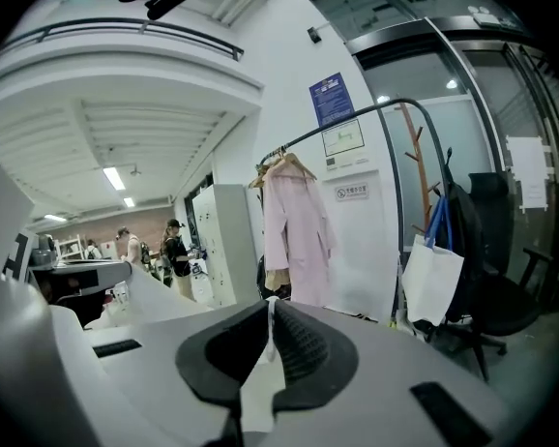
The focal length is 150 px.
(1) Does point (366, 310) lie farther from the camera than point (226, 227)?
A) No
B) Yes
Solution: A
(2) How far is point (191, 186) from where the picture was taken?
A) 3.84 m
B) 8.12 m
Solution: A
(3) From where this photo was taken, how far away is point (185, 145)?
A) 9.87 m
B) 2.20 m
C) 4.66 m
Solution: B
(4) What's the camera's distance to point (351, 270)?
A) 1.11 m
B) 1.99 m
Solution: A
